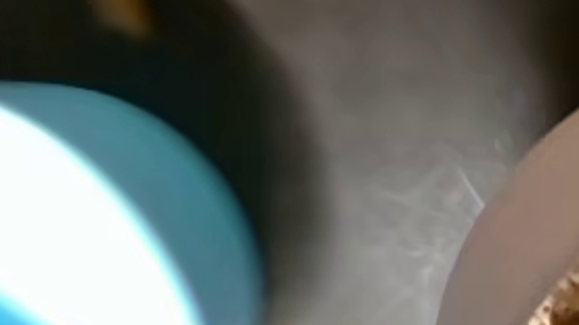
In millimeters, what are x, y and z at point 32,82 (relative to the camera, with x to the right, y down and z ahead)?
(-64, -20, 190)

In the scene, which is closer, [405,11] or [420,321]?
[405,11]

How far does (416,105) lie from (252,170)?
45 millimetres

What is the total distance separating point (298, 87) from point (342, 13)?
0.020 metres

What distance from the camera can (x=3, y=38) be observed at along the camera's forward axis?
18.9cm

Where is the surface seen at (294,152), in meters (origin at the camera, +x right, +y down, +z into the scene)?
(0.002, -0.002, 0.166)

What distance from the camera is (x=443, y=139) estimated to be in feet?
0.492

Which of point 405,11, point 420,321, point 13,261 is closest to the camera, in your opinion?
point 405,11

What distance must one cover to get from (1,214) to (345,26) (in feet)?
0.366

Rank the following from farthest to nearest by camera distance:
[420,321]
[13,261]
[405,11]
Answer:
[13,261] > [420,321] > [405,11]

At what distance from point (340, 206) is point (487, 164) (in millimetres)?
38

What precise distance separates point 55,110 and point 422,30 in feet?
0.261

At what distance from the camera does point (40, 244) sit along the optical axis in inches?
7.95

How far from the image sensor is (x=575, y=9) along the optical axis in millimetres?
130

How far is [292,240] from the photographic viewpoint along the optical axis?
174 millimetres

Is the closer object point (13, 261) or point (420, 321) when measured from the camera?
point (420, 321)

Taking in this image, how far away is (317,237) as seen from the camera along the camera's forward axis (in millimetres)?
171

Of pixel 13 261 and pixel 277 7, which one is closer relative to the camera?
pixel 277 7

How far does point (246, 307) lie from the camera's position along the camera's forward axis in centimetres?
17.0

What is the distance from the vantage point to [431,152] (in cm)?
15.2

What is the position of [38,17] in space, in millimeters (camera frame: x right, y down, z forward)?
(-60, -35, 182)

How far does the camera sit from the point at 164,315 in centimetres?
19.4

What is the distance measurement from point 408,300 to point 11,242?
112 millimetres
